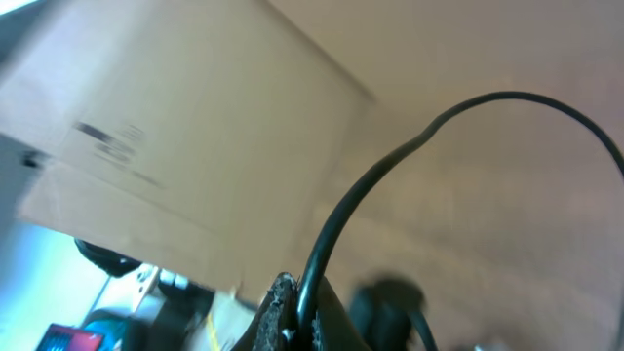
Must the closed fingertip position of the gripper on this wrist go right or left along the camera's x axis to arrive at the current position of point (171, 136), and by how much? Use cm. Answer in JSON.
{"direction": "left", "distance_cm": 36.6}

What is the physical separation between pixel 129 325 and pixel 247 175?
10.967 ft

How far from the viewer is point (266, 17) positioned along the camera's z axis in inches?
36.22

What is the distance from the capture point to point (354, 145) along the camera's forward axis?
1.00 metres

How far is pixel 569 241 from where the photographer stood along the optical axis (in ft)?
1.35

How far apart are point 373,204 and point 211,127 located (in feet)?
1.60

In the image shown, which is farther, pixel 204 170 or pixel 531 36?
pixel 204 170

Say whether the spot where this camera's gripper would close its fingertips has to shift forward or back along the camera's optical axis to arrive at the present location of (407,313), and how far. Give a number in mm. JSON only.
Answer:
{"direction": "forward", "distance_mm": 188}

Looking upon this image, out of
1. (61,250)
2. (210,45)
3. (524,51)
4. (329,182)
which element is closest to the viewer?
(524,51)

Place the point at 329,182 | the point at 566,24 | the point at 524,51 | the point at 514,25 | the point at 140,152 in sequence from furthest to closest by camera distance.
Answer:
1. the point at 329,182
2. the point at 140,152
3. the point at 524,51
4. the point at 514,25
5. the point at 566,24

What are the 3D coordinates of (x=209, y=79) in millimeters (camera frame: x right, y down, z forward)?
(-275, -260, 867)

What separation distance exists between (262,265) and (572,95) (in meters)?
0.84

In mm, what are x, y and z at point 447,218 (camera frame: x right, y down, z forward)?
(255, 83, 585)

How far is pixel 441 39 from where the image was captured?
650mm

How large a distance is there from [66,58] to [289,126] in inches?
22.65

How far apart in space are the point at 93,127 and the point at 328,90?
2.164 ft

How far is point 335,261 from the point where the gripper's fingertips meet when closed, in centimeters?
72.4

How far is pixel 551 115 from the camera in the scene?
1.690 feet

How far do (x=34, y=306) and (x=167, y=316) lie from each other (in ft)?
4.41

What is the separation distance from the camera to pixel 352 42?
826 millimetres

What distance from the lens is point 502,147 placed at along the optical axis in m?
0.56

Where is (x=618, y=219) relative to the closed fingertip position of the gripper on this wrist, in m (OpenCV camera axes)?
(0.376, 0.021, 0.287)

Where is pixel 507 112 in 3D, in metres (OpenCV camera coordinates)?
(0.370, -0.115, 0.587)

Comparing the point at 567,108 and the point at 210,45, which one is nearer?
the point at 567,108

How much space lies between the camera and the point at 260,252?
96.5 centimetres

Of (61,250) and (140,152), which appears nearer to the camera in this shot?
(140,152)

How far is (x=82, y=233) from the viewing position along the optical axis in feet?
2.52
